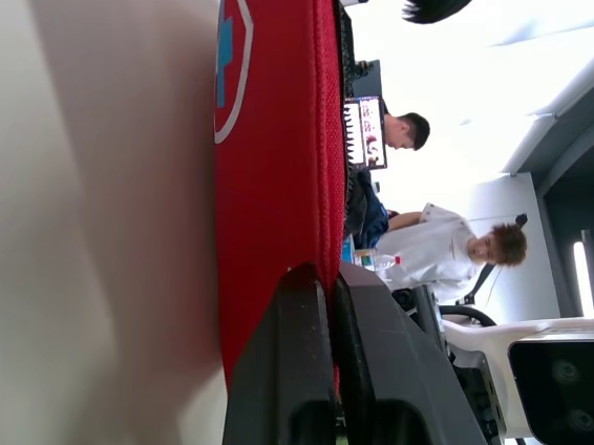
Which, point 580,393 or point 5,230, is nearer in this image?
point 5,230

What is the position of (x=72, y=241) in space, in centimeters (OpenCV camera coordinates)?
(-5.0, 0.4, 9.1)

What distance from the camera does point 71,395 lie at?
0.283ft

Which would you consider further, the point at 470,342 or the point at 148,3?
the point at 470,342

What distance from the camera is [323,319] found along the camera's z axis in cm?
7.0

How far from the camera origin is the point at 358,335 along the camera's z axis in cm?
6.7

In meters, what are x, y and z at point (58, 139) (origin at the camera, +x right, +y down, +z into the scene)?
(-0.052, -0.018, 0.089)

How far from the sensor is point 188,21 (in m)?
0.158

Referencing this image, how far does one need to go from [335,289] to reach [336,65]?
4.6cm

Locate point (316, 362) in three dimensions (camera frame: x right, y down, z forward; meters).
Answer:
(0.003, 0.021, 0.062)

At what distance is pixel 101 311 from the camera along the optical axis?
0.098m

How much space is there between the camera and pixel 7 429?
7.2cm

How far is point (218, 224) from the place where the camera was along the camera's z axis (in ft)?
0.460

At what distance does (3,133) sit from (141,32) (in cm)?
6.5

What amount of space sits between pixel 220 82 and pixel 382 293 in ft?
0.298

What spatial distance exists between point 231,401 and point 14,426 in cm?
4.6

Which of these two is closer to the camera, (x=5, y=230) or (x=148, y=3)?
(x=5, y=230)

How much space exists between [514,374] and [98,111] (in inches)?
7.49

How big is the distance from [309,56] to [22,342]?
0.258ft

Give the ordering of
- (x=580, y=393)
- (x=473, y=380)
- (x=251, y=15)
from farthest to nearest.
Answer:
1. (x=473, y=380)
2. (x=580, y=393)
3. (x=251, y=15)

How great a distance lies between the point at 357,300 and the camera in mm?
74

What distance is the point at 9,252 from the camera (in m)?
0.075

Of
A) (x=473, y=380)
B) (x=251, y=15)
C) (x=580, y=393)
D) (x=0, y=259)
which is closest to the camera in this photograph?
(x=0, y=259)
